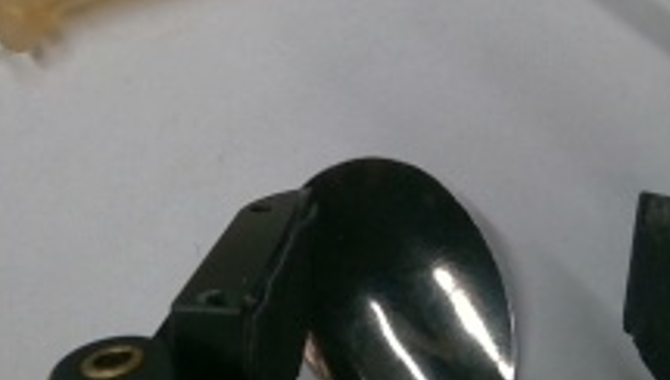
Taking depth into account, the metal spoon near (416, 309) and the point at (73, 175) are 0.088 metres apart.
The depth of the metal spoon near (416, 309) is 0.094 metres.
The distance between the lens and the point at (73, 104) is 0.159 metres.
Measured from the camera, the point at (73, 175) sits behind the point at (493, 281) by 0.053 metres.
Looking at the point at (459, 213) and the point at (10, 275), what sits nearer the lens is the point at (459, 213).
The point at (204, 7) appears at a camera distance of 0.164 metres.
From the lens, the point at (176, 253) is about 0.135 metres away.
